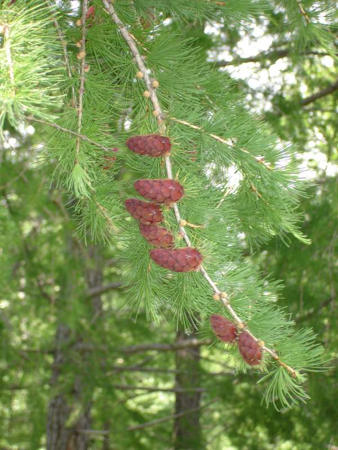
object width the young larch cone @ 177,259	12 millimetres
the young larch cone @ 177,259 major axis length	27 millimetres
